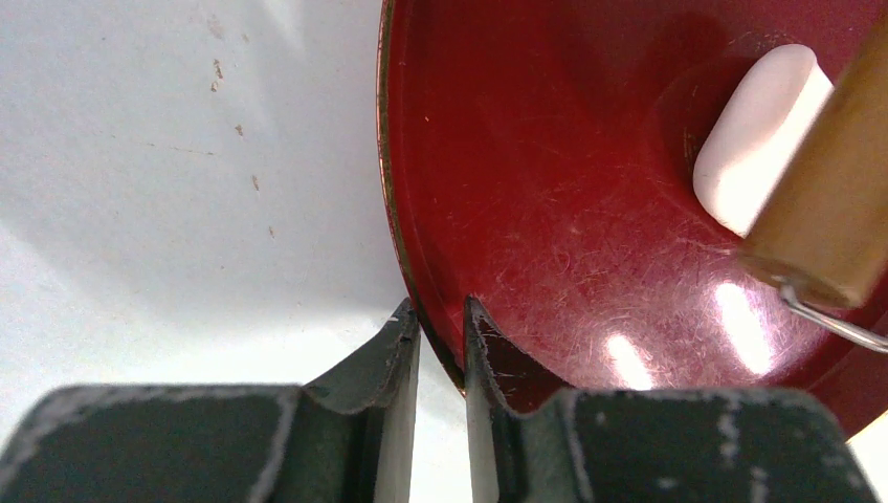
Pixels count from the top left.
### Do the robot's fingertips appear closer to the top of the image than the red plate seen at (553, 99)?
No.

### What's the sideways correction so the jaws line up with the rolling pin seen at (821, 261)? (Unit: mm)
It comes to 103 mm right.

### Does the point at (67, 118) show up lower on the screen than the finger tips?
No.

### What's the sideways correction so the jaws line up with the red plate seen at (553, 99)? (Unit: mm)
It comes to 36 mm right.

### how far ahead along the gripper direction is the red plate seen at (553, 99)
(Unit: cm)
It's 4.9 cm.

